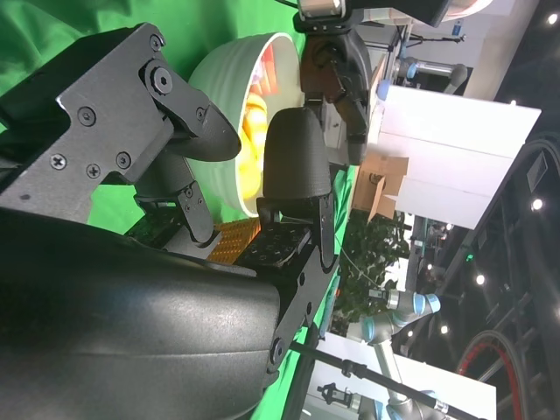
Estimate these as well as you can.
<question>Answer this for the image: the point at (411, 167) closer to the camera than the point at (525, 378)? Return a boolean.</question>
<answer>True</answer>
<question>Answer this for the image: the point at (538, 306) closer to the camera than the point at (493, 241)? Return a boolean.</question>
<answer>True</answer>
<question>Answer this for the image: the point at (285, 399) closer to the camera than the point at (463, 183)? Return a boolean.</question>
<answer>True</answer>
